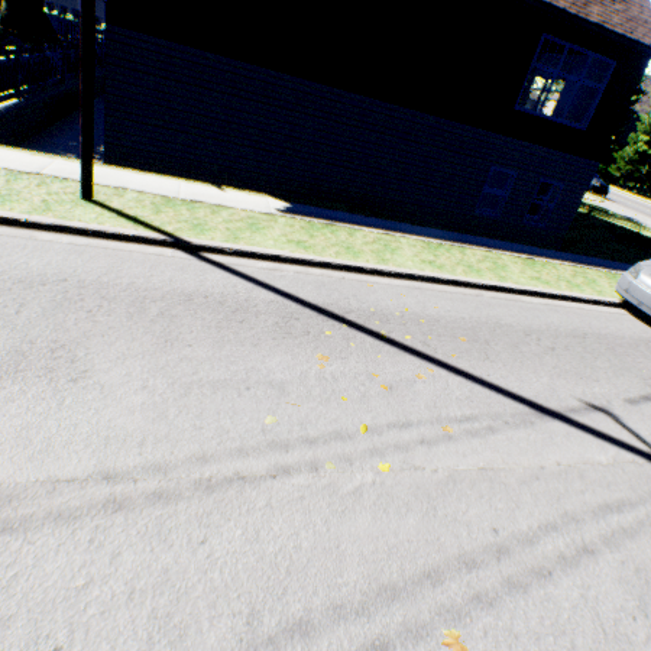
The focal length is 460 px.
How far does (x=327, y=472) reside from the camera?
3850 mm

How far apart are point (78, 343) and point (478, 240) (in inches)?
378

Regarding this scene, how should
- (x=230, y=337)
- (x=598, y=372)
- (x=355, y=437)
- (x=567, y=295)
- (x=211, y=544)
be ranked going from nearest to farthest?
1. (x=211, y=544)
2. (x=355, y=437)
3. (x=230, y=337)
4. (x=598, y=372)
5. (x=567, y=295)

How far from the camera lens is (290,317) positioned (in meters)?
5.99

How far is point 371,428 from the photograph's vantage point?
4.44 metres

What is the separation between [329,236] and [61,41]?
3409 centimetres

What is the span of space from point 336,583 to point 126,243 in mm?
5528

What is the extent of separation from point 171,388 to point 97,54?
78.7 feet

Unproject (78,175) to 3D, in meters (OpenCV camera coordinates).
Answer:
(-4.40, -2.70, 8.50)

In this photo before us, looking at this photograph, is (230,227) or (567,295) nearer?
(230,227)

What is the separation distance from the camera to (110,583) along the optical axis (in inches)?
109

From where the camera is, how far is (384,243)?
30.6 feet

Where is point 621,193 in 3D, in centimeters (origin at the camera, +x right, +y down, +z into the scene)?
(2629, -1175, 3923)

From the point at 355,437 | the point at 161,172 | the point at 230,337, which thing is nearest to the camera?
the point at 355,437

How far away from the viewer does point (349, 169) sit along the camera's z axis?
13565 millimetres

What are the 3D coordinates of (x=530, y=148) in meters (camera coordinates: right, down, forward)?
(6.64, -5.73, 14.42)

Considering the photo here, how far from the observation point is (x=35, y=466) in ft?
10.9

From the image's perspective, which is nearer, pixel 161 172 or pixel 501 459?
pixel 501 459

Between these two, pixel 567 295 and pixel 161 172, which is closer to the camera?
pixel 567 295

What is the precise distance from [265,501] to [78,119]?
18.5 m

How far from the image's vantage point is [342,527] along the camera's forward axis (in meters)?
3.42

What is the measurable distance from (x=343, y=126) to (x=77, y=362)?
10.8 meters

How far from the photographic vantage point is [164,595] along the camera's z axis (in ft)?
9.11
